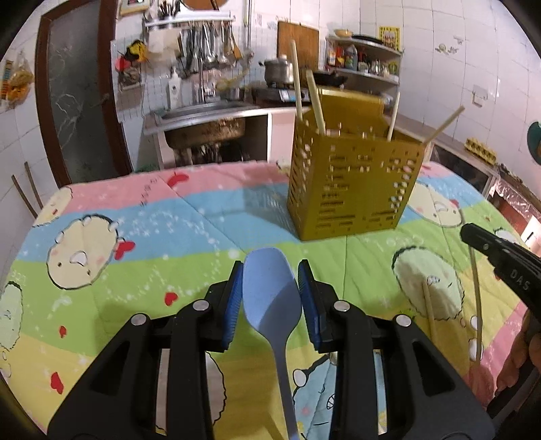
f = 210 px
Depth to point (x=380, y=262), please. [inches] Roughly 8.4 inches
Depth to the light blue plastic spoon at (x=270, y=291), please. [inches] Roughly 4.0 inches
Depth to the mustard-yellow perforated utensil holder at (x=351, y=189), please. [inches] Roughly 8.2 inches
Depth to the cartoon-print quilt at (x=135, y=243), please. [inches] Roughly 8.6 inches
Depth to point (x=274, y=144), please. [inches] Roughly 44.5 inches
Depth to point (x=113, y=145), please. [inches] Roughly 42.1 inches
